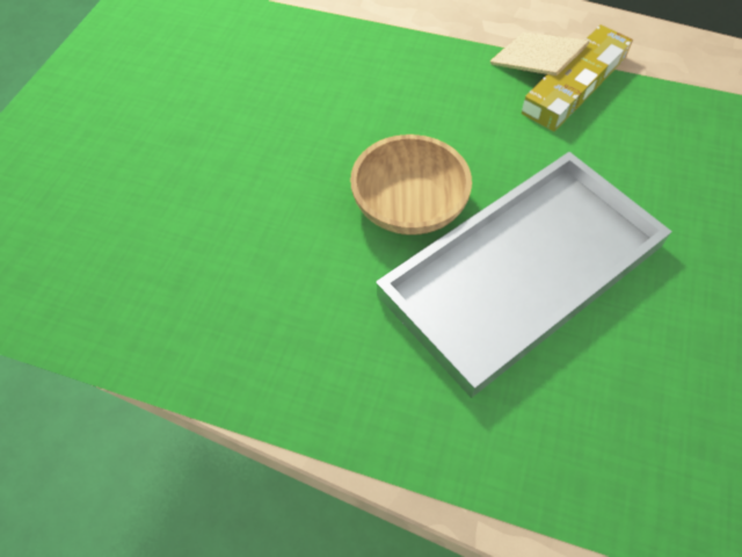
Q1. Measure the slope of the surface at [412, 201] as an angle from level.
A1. 0°

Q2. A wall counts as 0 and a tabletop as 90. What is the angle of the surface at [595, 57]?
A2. 90°

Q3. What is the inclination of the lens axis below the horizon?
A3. 58°

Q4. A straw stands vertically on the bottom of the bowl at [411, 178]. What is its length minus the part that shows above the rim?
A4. 2.5 centimetres

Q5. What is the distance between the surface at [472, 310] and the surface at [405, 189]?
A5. 12.5 centimetres

